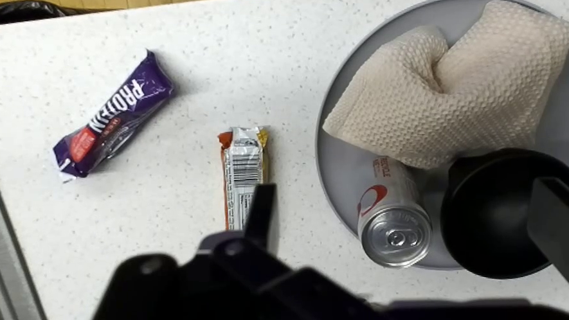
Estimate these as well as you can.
Is the black bowl at pixel column 492, row 222 or point column 458, row 81 the nearer one?
A: point column 458, row 81 B: the black bowl at pixel column 492, row 222
A
Who's farther from the camera here, the beige cloth at pixel column 465, row 87 or point column 495, row 288?
A: the beige cloth at pixel column 465, row 87 B: point column 495, row 288
B
What distance separates the grey plate at pixel column 343, row 178 from the camera?
A: 18 inches B: 8 inches C: 4 inches D: 2 inches
A
